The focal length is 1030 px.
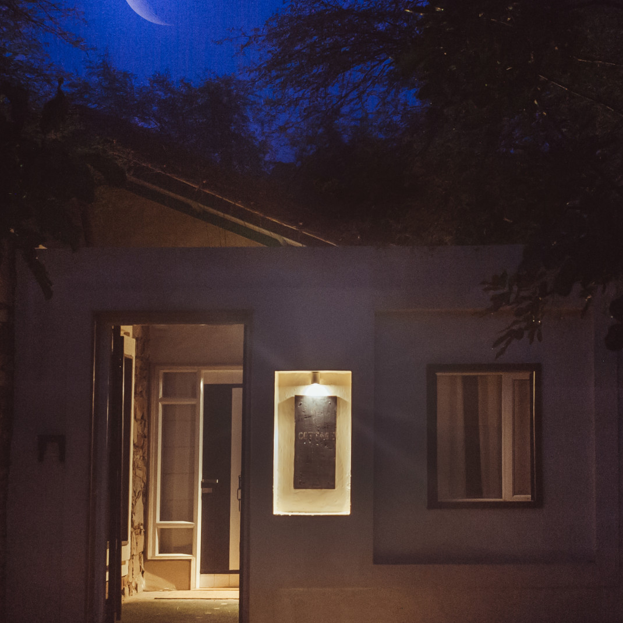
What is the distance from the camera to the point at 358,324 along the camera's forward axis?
7671 millimetres

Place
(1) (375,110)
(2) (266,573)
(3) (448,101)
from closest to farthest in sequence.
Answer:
(3) (448,101)
(2) (266,573)
(1) (375,110)

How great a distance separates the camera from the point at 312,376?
26.1ft

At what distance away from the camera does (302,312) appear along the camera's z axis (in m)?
7.70

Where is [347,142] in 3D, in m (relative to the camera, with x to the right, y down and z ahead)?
(0.70, -3.25, 19.78)

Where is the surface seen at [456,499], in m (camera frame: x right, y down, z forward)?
(1.09, 1.40, 7.72)

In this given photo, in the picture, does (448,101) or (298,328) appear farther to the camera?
(298,328)

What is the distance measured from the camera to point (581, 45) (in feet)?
16.5

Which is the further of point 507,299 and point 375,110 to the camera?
point 375,110

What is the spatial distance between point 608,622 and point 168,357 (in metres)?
5.64

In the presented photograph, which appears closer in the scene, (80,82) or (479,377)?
(479,377)

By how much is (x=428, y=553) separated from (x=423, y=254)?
2.20 m

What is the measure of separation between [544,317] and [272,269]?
206cm

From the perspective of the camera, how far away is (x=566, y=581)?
24.1 ft

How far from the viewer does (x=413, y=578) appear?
7.40m

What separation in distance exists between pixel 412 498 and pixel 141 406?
407 centimetres

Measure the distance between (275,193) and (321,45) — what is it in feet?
6.40

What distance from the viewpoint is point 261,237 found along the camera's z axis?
10285mm

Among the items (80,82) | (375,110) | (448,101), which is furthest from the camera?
(80,82)

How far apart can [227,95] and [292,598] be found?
71.4ft

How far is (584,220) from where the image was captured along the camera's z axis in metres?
3.69

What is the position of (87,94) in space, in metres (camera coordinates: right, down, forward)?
(-4.55, -4.41, 20.85)

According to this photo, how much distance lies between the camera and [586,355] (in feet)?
25.1
